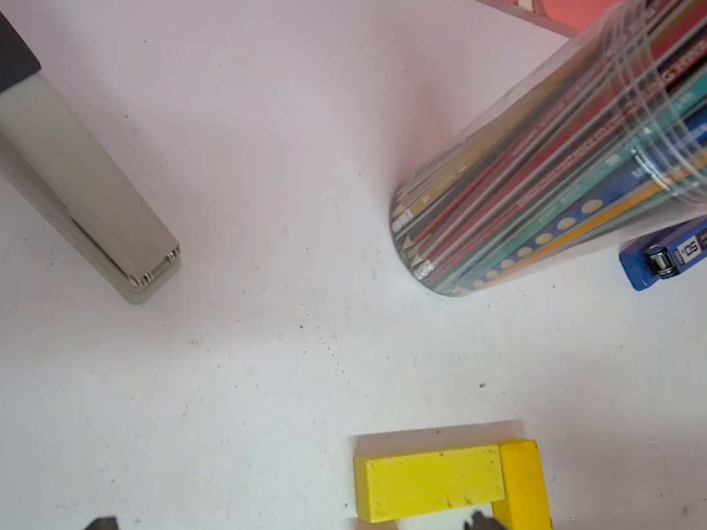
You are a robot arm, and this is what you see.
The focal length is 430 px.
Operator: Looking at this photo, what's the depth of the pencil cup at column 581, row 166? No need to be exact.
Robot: 7 inches
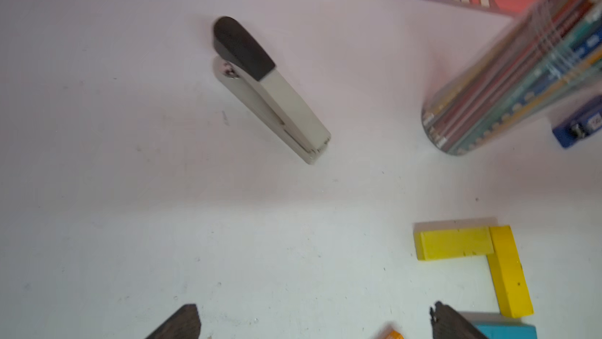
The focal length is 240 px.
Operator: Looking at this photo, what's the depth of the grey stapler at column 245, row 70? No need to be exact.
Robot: 9 inches
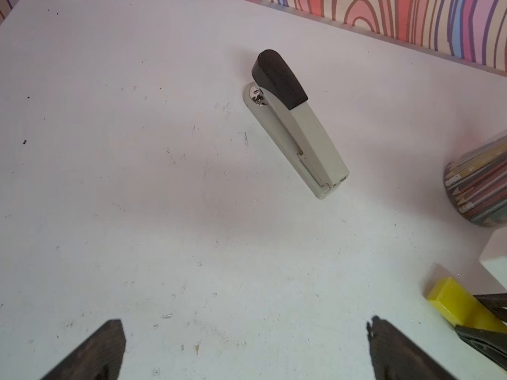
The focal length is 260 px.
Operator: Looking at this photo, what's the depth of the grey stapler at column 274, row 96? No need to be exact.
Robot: 10 inches
